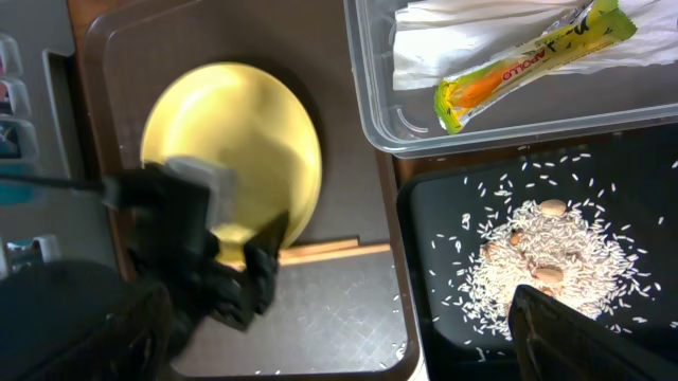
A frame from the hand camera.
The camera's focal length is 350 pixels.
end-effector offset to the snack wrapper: right by 10.1 cm; up by 3.3 cm; forward by 19.4 cm
